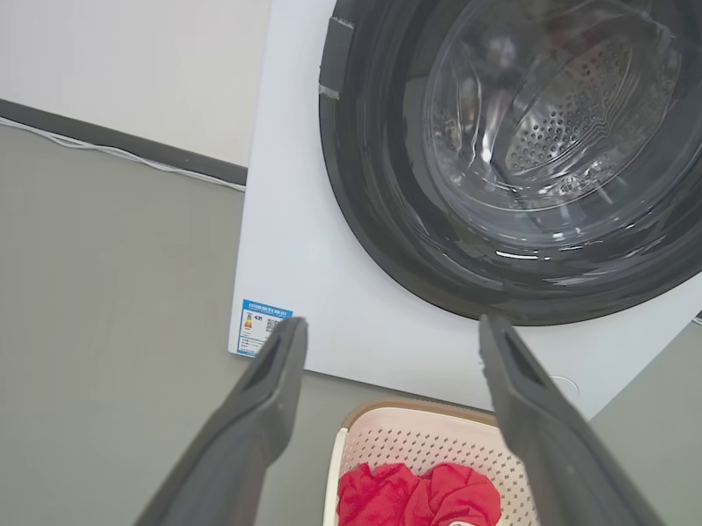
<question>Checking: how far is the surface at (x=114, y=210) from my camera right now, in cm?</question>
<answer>88.7cm</answer>
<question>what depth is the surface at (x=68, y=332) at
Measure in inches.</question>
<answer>25.3in</answer>
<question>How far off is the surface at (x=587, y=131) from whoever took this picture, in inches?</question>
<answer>19.2in</answer>
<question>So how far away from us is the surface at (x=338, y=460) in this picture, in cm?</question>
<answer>42.7cm</answer>
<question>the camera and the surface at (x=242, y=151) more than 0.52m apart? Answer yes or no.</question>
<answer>yes</answer>
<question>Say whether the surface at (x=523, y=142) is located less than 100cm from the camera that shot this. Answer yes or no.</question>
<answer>yes</answer>
